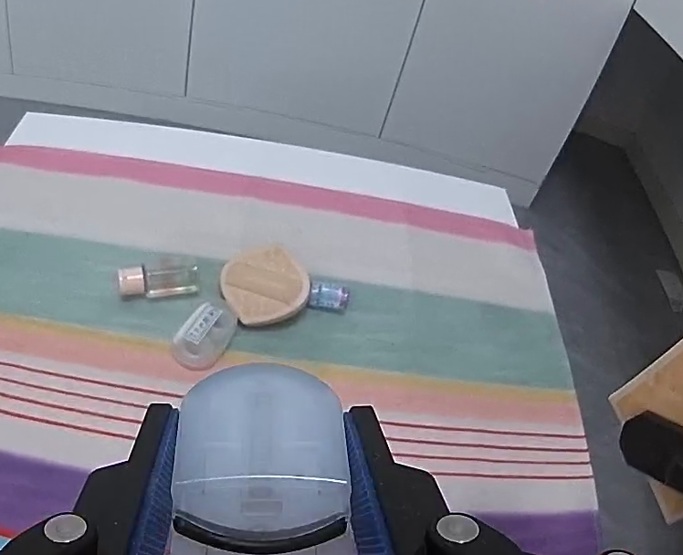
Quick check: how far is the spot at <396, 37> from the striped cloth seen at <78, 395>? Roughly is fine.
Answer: 40 in
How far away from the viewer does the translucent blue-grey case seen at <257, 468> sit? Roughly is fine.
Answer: 4 in
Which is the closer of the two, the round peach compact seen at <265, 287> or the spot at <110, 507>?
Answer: The spot at <110, 507>
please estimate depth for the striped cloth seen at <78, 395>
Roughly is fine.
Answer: 13 in
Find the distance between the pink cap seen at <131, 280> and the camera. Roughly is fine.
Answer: 15 in
